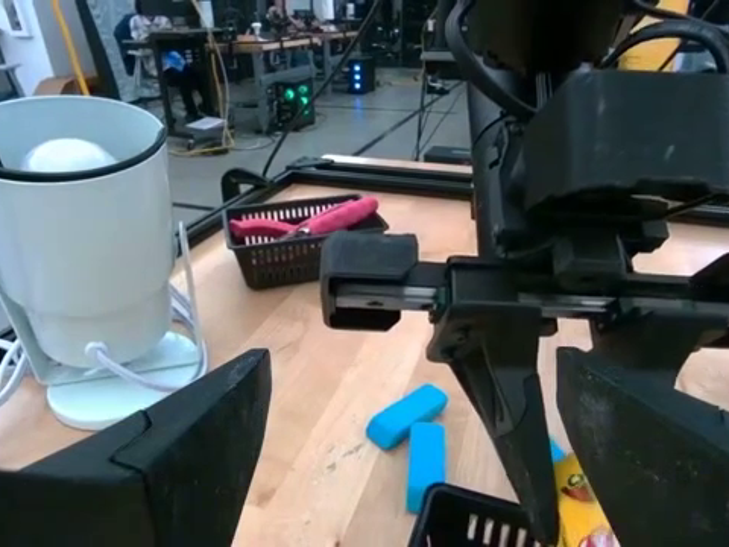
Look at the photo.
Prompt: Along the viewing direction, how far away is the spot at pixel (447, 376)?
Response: Approximately 37.9 centimetres

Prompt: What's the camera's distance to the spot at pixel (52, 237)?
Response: Approximately 26.3 centimetres

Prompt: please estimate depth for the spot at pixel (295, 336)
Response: Approximately 42.8 centimetres

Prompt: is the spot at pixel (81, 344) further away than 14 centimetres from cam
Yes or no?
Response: Yes

